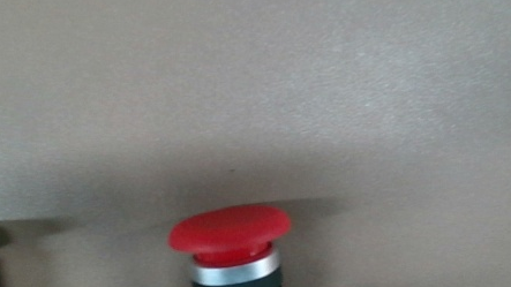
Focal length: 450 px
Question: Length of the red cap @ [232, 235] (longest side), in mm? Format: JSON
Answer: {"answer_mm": 38}

